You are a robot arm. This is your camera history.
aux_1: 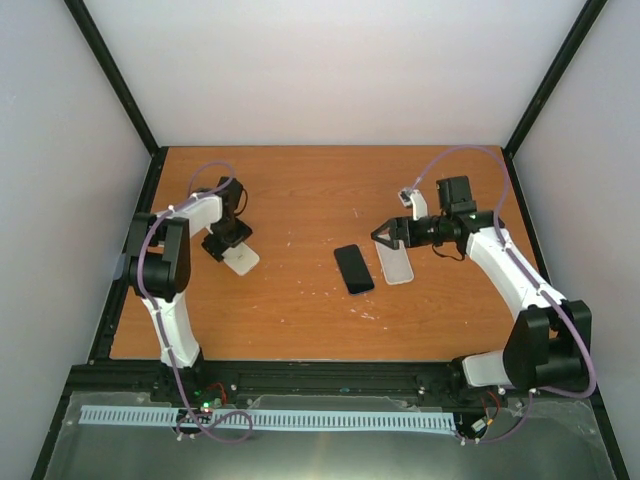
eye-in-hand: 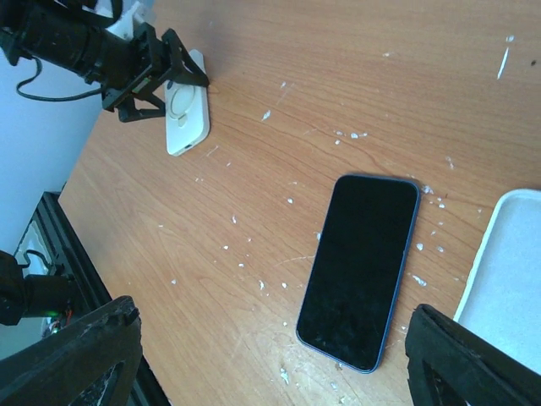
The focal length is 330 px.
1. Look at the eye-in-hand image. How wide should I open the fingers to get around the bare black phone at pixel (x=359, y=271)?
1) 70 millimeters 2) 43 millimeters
1) 70 millimeters
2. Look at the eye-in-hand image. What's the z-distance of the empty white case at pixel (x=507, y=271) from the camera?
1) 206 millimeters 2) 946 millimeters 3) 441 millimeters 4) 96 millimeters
1) 206 millimeters
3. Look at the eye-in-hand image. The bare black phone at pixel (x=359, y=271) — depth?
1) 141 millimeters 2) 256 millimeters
2) 256 millimeters
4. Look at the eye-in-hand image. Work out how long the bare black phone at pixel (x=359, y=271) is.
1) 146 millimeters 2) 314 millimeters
1) 146 millimeters
